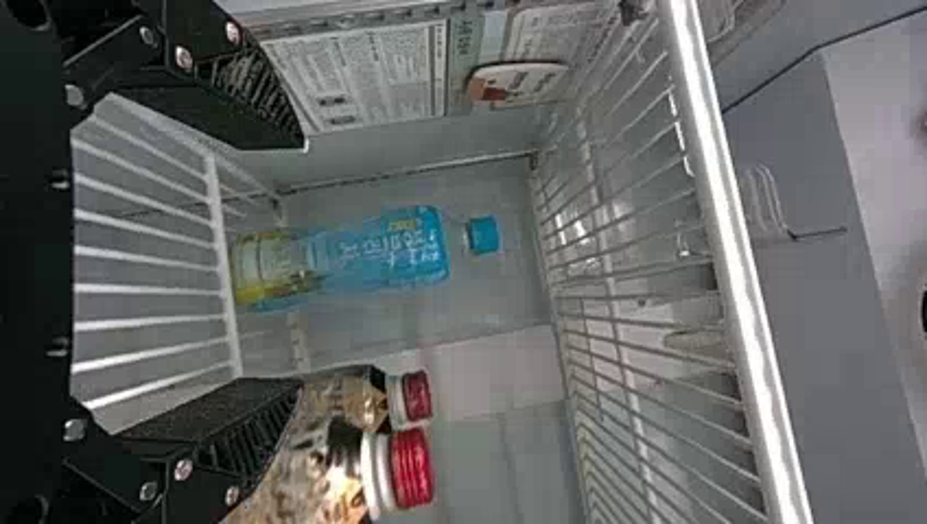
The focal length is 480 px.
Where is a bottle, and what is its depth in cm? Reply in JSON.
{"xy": [388, 254], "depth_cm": 35.4}
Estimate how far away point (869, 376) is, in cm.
37.0
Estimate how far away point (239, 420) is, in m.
0.132
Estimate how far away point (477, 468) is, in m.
0.523
